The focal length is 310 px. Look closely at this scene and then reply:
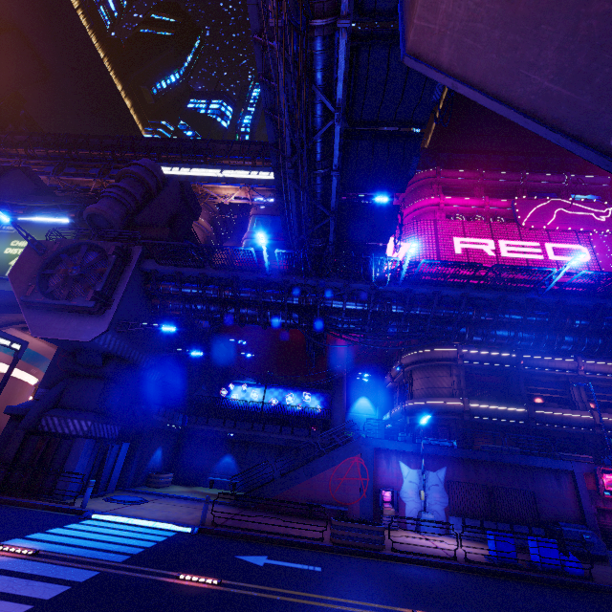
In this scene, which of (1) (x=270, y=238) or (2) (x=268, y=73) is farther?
(1) (x=270, y=238)

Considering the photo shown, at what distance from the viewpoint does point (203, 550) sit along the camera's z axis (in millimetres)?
10609

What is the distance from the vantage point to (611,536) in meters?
17.8

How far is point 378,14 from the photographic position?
12.0 meters

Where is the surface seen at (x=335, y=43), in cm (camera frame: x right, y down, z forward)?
(90, -812, 947)

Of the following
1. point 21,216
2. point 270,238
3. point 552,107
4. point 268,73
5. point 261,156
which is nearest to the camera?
point 552,107

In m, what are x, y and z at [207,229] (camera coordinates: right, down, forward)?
(-17.10, -13.26, 53.38)

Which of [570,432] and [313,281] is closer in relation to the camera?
[313,281]

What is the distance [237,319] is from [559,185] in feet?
137

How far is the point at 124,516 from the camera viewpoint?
42.4 feet

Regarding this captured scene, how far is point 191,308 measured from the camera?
1945 centimetres

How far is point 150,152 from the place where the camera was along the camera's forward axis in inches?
2051

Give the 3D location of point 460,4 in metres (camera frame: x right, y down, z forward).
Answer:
(2.64, -5.15, 5.22)

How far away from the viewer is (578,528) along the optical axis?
16.6 meters

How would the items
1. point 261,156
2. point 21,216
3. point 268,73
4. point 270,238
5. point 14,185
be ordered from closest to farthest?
point 268,73 < point 21,216 < point 14,185 < point 270,238 < point 261,156

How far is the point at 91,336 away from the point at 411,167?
20.1m

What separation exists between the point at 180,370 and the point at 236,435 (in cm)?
731

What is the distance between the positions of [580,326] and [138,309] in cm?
2557

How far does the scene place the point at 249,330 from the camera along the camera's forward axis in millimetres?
38219

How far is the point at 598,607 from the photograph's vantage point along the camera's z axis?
978cm

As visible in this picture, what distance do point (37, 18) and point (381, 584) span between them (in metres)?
97.0

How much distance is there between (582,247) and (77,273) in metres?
43.3
